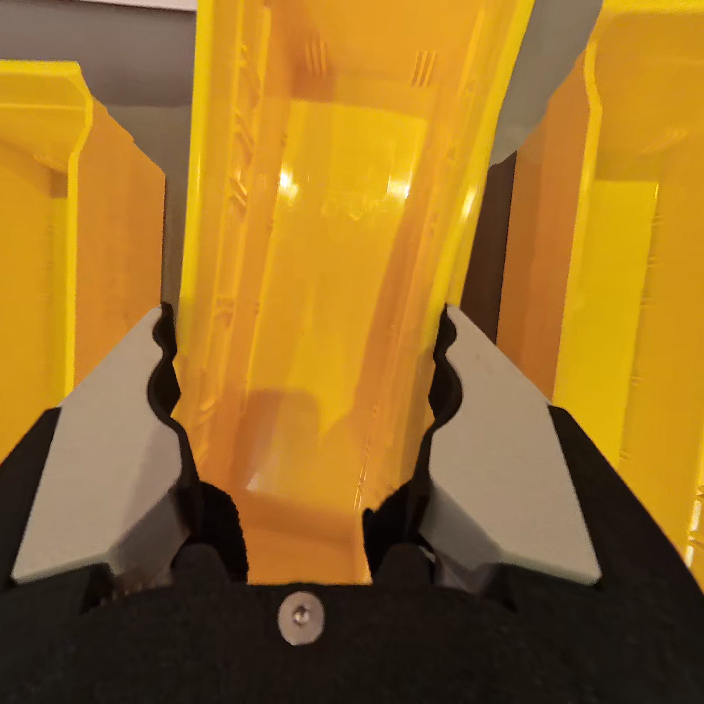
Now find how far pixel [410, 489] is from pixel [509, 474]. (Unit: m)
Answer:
Looks like 0.020m.
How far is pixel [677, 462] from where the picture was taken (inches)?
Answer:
About 8.9in.
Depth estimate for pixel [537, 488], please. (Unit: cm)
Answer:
7.4cm.
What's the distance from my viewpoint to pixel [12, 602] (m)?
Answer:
0.051m.
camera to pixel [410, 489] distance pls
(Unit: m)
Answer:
Its depth is about 0.086m.
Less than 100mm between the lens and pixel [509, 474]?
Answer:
yep
